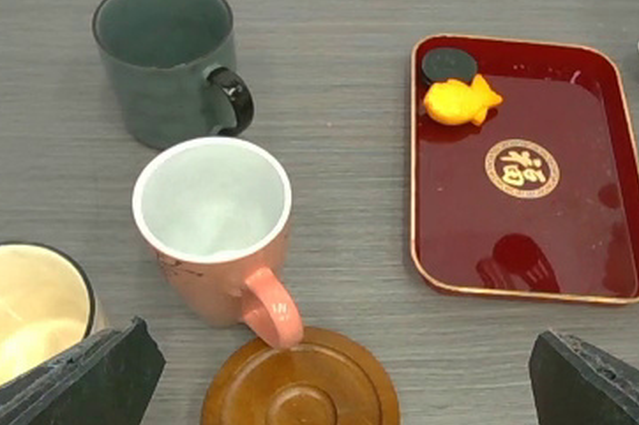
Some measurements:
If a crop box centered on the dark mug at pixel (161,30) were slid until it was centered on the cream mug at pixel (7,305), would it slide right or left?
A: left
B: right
A
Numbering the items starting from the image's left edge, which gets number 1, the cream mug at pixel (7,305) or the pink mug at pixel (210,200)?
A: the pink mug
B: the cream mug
B
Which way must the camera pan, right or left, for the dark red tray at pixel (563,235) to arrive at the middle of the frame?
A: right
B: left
A
